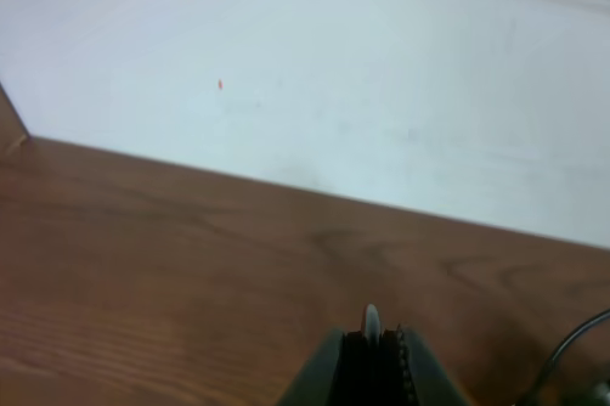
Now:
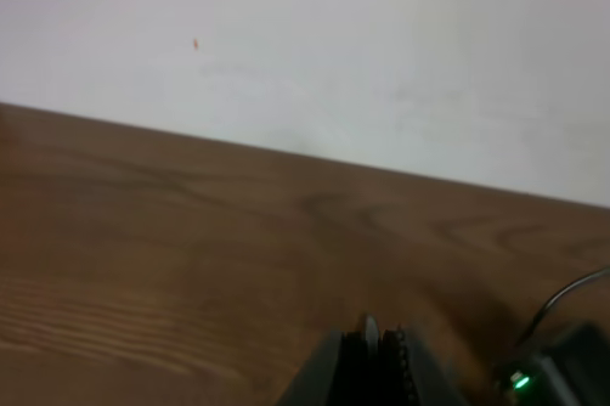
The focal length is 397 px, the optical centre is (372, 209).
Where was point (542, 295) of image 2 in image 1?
[545, 335]
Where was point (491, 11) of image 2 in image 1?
[495, 66]
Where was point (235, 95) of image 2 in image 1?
[253, 134]
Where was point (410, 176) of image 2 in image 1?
[416, 215]
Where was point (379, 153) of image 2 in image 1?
[388, 192]
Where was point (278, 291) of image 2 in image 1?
[288, 323]
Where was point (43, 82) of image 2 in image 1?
[75, 118]
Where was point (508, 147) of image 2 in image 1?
[511, 189]
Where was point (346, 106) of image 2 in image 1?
[358, 147]
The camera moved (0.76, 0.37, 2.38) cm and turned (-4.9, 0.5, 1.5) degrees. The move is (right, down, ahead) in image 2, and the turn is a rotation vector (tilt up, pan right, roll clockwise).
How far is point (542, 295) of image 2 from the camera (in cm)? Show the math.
Match in image 1: (545, 335)
Lens distortion: small
Without the rotation = (545, 335) rotated by (4.9, -0.5, -1.5) degrees = (540, 294)
Disparity in x = 540 − 542 = -2 px, too small to triangulate
Estimated depth ≈ 53.4 cm
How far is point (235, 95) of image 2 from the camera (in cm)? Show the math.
Match in image 1: (253, 134)
Lens distortion: small
Without the rotation = (253, 134) rotated by (4.9, -0.5, -1.5) degrees = (244, 101)
Disparity in x = 244 − 235 = 9 px, too small to triangulate
Estimated depth ≈ 56.6 cm
